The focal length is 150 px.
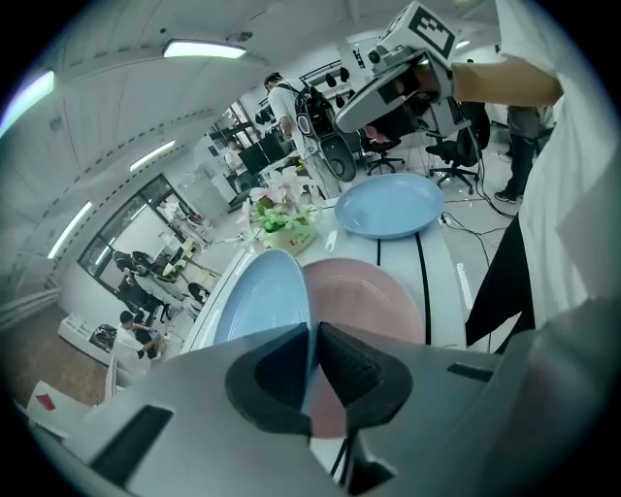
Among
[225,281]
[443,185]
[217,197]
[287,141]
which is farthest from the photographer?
[217,197]

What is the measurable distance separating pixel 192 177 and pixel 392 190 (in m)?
5.800

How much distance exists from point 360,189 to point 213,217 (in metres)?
5.434

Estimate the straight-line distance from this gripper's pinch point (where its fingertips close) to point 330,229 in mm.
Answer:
293

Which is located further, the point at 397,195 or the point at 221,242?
the point at 221,242

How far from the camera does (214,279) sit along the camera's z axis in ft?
7.043

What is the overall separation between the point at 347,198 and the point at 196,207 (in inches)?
214.81

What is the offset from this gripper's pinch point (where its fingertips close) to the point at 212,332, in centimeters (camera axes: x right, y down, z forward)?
(-27.2, 16.0, 19.9)

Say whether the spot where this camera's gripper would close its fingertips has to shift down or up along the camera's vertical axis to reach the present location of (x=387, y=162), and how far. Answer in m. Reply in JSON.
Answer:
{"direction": "up", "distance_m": 1.515}

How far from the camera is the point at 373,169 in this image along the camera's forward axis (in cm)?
227.3

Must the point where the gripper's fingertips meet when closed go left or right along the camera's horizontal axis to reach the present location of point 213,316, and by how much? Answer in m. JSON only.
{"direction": "left", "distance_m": 0.286}

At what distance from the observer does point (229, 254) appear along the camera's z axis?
8.195 ft

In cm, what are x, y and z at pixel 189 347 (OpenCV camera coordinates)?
(-35.4, 27.7, 30.0)

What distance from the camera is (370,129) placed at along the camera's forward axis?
0.506 ft

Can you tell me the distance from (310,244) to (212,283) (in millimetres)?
2414

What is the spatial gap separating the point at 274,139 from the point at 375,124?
285.3 cm

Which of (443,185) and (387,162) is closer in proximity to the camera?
(443,185)

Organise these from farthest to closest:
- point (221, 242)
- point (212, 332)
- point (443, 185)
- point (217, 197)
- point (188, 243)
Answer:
point (217, 197)
point (188, 243)
point (221, 242)
point (443, 185)
point (212, 332)

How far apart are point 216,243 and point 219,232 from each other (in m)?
0.644

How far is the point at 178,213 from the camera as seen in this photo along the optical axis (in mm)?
2696

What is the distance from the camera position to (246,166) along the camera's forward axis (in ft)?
7.657

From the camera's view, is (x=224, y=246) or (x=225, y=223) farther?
(x=225, y=223)

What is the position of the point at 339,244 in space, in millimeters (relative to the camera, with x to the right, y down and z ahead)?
(59, -15, 332)

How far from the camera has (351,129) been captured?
0.134m

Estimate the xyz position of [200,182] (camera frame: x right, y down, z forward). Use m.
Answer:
(-3.782, -2.273, 3.948)

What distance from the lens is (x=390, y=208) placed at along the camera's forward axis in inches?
13.27

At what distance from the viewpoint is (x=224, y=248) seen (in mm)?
2791
